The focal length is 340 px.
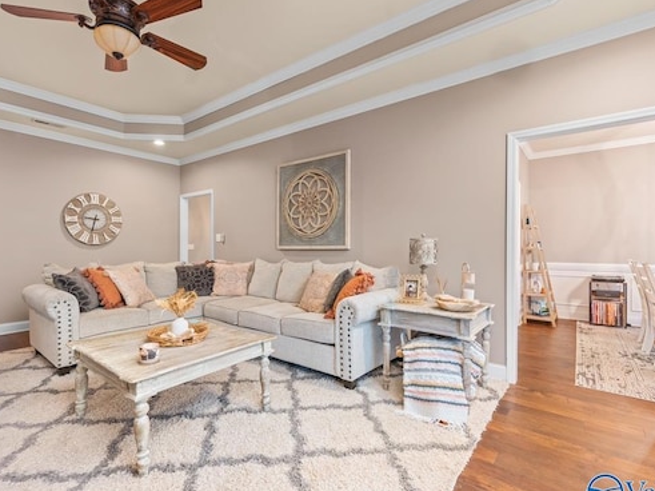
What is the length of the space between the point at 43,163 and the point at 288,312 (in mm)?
4054

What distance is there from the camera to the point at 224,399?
244 cm

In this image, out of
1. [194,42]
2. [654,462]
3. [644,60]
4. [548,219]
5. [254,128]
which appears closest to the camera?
[654,462]

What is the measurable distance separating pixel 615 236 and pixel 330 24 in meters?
5.15

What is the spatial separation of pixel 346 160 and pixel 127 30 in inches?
94.4

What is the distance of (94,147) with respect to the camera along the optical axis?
4.85 meters

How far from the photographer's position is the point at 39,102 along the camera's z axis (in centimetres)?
388

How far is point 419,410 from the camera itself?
2.34 metres

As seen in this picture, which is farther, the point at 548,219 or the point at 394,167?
the point at 548,219

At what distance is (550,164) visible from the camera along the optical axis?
19.2 ft

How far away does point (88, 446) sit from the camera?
1819 millimetres

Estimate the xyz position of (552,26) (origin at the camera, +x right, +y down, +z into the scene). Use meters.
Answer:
(1.56, -1.54, 2.53)

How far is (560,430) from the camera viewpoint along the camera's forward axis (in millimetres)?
2232

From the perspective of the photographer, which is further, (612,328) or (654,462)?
(612,328)

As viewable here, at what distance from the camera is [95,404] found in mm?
2285

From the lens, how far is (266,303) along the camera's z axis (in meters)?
3.69

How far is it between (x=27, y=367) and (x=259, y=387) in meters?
2.22

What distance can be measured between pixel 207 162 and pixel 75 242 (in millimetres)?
2271

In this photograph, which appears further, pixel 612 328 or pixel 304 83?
pixel 612 328

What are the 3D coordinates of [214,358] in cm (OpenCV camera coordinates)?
(-69, 68, 202)

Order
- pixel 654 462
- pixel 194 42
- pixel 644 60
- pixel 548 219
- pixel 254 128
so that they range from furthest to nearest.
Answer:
pixel 548 219 → pixel 254 128 → pixel 194 42 → pixel 644 60 → pixel 654 462

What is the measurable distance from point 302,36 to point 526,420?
342 cm

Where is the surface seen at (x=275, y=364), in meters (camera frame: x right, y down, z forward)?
(-0.50, 1.11, 3.17)
